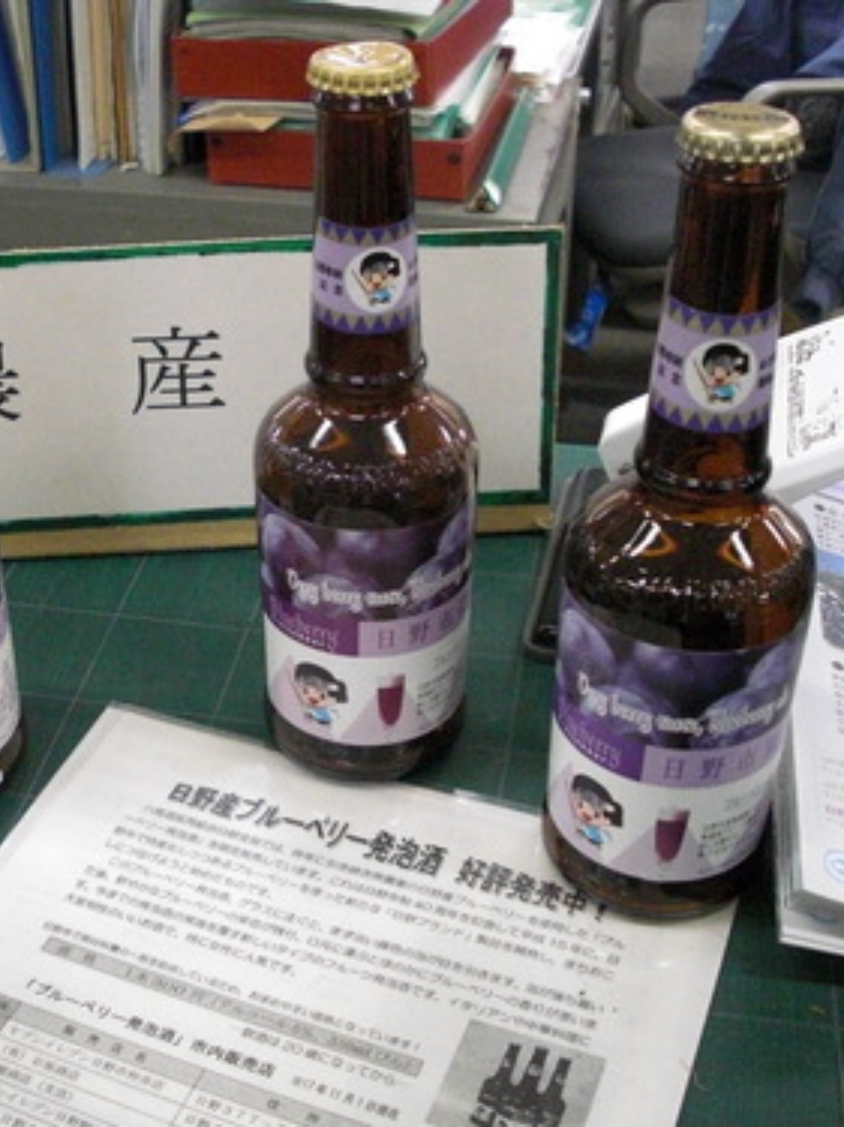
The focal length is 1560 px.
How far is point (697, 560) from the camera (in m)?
0.381
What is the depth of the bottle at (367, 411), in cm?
46.9
